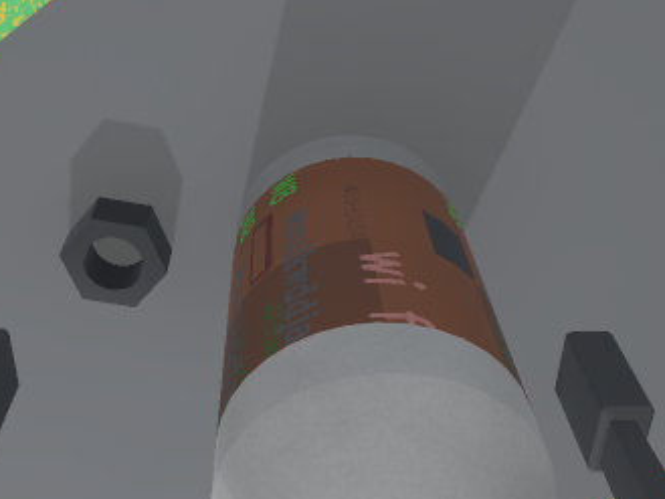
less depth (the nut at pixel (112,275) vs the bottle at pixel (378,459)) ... The bottle
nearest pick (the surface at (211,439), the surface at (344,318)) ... The surface at (344,318)
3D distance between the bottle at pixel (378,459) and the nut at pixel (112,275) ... 13.1 centimeters
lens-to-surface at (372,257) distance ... 17.7 centimeters
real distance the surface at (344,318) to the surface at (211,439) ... 14.1 centimeters
